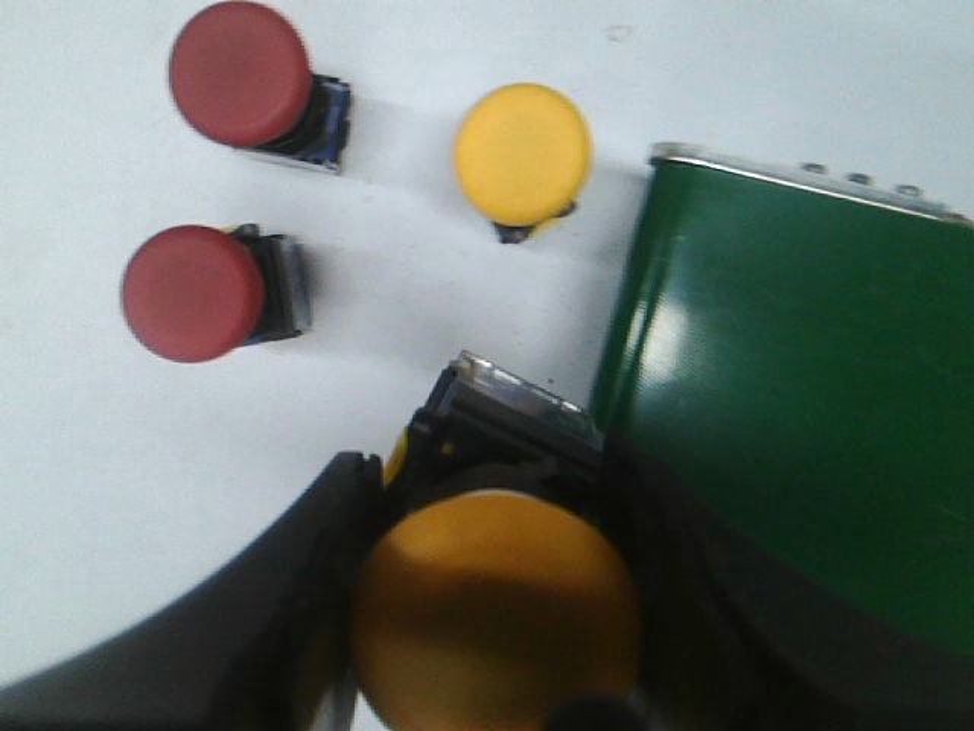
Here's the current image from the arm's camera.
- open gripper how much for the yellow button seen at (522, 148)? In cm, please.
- roughly 3.8cm
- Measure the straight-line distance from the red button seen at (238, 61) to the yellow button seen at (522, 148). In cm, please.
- roughly 8.1cm
